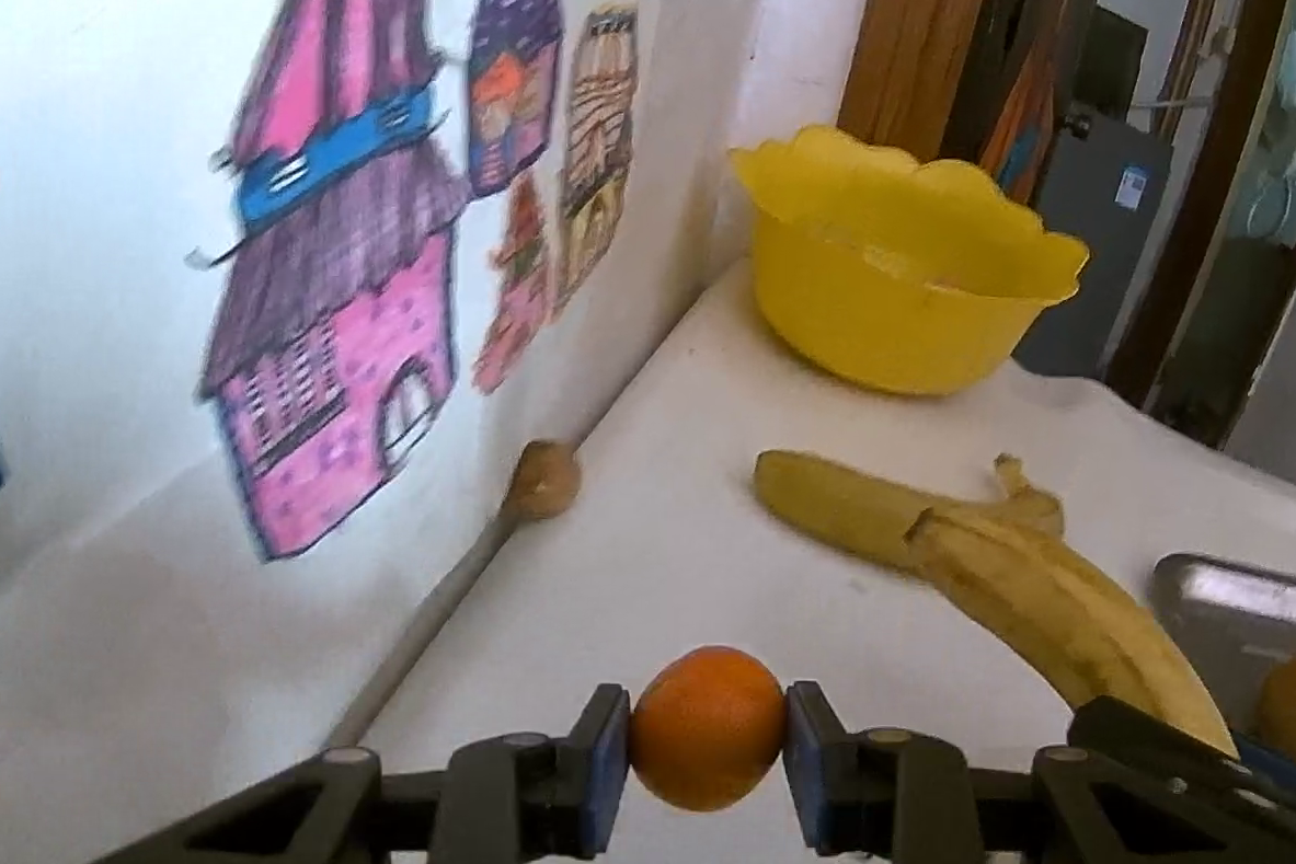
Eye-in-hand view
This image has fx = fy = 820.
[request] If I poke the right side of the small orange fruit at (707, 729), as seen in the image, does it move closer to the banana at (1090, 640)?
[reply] No.
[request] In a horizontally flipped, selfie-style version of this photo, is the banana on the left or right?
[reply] Left.
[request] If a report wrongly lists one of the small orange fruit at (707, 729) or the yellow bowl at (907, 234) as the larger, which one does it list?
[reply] The small orange fruit.
